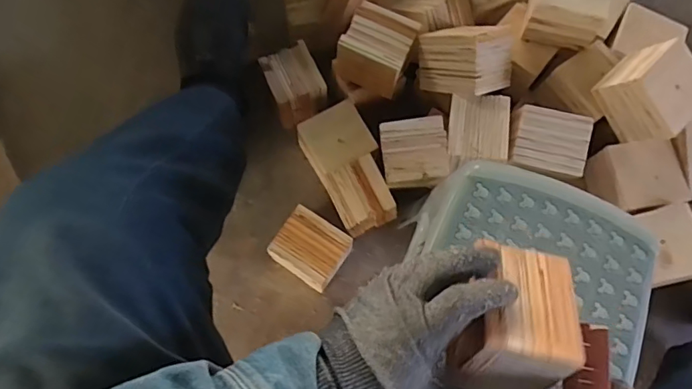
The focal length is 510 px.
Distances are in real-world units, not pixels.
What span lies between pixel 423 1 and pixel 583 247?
474mm

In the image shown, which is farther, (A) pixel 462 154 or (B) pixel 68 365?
(A) pixel 462 154

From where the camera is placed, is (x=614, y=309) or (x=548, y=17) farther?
(x=548, y=17)

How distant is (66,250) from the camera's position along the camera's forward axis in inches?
13.65

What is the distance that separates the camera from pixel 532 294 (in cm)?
40.2

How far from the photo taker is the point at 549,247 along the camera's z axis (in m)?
0.515

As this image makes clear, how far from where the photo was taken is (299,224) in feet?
2.439

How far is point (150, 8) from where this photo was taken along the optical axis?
1044 mm

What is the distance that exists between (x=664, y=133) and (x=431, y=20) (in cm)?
35.5

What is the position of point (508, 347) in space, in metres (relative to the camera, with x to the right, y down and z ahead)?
(0.117, 0.110, 0.368)

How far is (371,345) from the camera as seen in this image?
0.362m

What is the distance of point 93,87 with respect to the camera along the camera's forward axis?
968 mm

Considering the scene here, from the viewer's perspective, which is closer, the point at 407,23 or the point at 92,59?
the point at 407,23

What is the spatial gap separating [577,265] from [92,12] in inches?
38.40

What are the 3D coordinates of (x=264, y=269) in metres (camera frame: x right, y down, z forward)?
(-0.132, 0.121, 0.832)

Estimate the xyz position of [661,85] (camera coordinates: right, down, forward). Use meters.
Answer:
(0.399, -0.138, 0.647)

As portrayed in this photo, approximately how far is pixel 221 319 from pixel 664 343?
68.4cm

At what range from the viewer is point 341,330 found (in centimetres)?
39.1

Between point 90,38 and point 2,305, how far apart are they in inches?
30.87

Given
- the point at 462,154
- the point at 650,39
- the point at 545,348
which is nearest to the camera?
the point at 545,348

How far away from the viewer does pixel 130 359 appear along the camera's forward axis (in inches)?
13.50

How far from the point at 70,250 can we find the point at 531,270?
34.4 centimetres

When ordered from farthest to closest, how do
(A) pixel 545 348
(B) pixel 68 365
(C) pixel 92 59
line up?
(C) pixel 92 59, (A) pixel 545 348, (B) pixel 68 365
